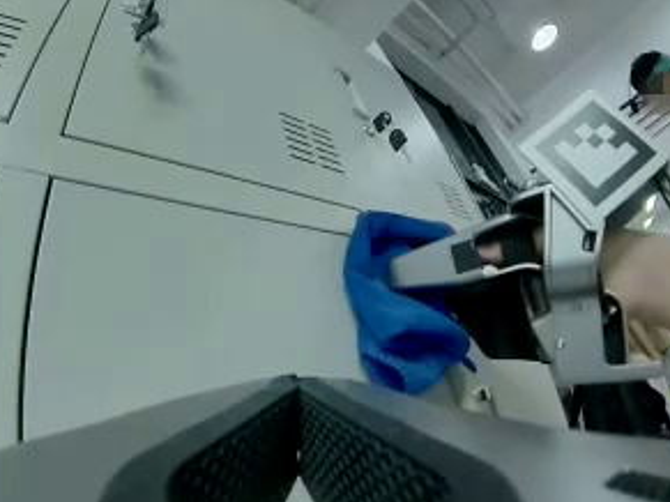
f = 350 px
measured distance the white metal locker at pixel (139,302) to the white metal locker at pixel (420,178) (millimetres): 401
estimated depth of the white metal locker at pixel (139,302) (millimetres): 154
